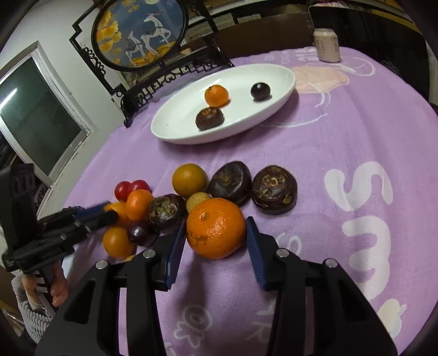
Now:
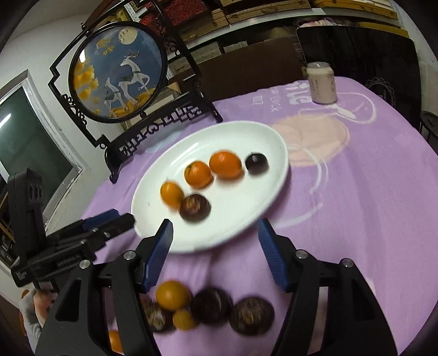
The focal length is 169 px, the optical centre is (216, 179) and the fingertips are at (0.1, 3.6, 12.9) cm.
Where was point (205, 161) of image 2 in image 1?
[223, 86]
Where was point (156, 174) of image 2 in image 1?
[174, 105]
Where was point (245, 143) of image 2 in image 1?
[258, 79]
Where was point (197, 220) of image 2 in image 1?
[213, 125]
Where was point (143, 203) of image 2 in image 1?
[162, 124]
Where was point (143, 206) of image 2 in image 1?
[162, 126]
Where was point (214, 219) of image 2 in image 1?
[230, 123]
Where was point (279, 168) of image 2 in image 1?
[287, 87]
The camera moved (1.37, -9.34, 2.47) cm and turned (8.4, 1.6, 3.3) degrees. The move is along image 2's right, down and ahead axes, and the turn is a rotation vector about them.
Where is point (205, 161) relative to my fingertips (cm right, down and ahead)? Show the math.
Match in image 1: (223, 86)
Lens distortion: too large to triangulate
Estimated depth: about 30.9 cm
Right of the camera = (x - centre x) * depth / focal length = (205 - 216) * 30.9 / 169 = -2.0 cm
Down from the camera = (y - centre y) * depth / focal length = (161 - 179) * 30.9 / 169 = -3.3 cm
From the fingertips = (right, down, depth) - fingertips = (-2.0, -3.3, 30.9) - (0.1, 3.6, 12.9) = (-2.1, -6.9, 18.0) cm
If I closed now, would that point be between the fingertips? no
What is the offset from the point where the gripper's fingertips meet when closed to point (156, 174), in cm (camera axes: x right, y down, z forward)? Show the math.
Match in image 1: (174, 105)
Lens distortion: too large to triangulate
Estimated depth: about 31.4 cm
Right of the camera: about -11.7 cm
Down from the camera: about -0.9 cm
From the fingertips = (right, down, depth) - fingertips = (-11.7, -0.9, 31.4) - (0.1, 3.6, 12.9) = (-11.8, -4.5, 18.5) cm
If I closed now, would that point be between the fingertips? no
